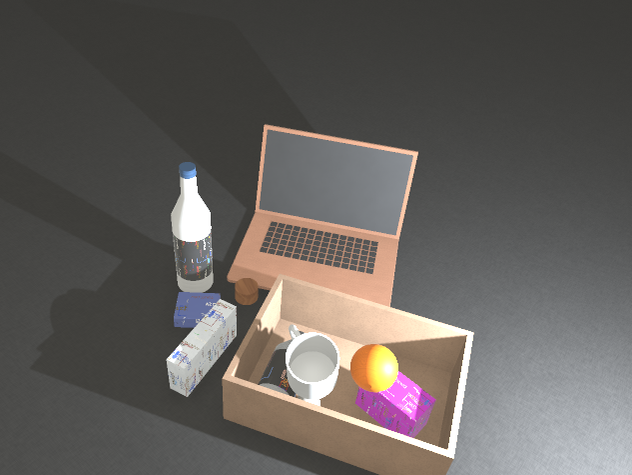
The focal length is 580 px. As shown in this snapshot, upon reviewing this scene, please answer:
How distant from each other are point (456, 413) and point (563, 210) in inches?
33.61

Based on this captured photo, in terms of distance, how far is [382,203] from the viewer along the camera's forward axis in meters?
1.374

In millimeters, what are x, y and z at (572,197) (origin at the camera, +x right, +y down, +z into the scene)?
(713, -111, 1621)

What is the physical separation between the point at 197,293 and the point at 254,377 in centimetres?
22.4

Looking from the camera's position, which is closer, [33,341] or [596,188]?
[33,341]

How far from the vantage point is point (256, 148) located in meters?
1.666

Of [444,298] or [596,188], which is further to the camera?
[596,188]

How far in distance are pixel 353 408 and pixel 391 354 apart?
0.157 metres

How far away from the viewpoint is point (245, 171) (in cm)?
157.8

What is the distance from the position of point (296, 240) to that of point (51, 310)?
545 mm

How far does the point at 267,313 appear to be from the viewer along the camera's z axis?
1.076 metres

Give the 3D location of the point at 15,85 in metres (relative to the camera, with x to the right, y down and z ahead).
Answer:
(-0.941, -0.476, 1.812)

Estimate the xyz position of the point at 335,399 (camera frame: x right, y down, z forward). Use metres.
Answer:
(0.037, 0.297, 1.068)

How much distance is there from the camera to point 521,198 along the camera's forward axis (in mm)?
1597

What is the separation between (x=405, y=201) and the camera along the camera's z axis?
1.363 metres

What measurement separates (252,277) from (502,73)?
1.429 metres

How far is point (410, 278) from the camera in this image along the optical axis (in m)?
1.325

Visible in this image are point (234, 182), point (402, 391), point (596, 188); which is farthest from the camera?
point (596, 188)

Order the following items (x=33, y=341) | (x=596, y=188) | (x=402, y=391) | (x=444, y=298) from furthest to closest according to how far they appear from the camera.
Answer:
(x=596, y=188), (x=444, y=298), (x=33, y=341), (x=402, y=391)

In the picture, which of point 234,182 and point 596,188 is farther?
point 596,188

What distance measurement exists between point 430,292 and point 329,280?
0.746 feet

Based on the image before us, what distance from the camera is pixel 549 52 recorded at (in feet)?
7.789

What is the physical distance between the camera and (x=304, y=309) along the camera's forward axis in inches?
45.59
